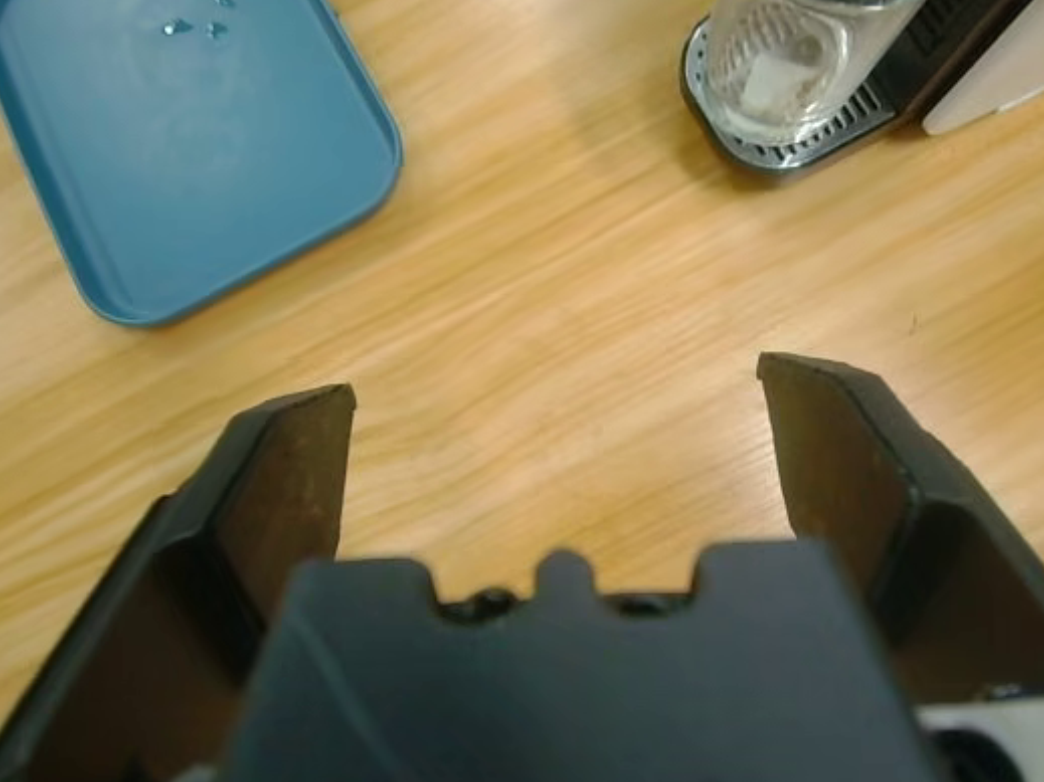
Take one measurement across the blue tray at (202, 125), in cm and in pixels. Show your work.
Physical size: about 17.0 cm
Edge pixels: (26, 164), (326, 4)
Size in the image = sqrt((326 - 26)^2 + (164 - 4)^2) = 340 px
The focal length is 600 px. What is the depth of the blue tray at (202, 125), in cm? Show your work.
Depth = focal length * physical size / size in the image = 600 * 17.0 / 340 = 30.0 cm
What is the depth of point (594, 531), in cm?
27.5
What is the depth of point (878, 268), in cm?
28.2
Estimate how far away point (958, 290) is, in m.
0.279
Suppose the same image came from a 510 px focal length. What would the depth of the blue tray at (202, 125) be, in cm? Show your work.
Depth = focal length * physical size / size in the image = 510 * 17.0 / 340 = 25.5 cm
